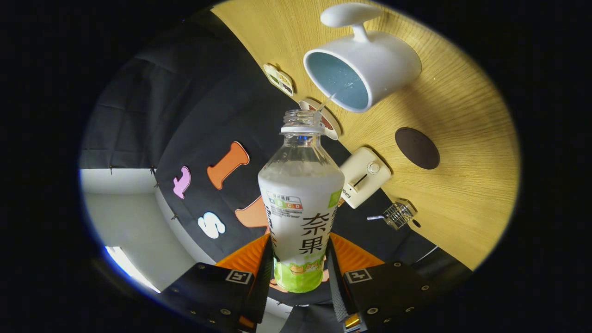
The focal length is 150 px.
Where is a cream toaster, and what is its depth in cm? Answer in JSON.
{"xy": [364, 175], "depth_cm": 33.6}
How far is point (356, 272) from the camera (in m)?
0.068
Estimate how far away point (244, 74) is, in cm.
64.0
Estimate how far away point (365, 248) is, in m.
0.608
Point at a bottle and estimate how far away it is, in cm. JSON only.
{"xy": [301, 203], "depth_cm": 8.1}
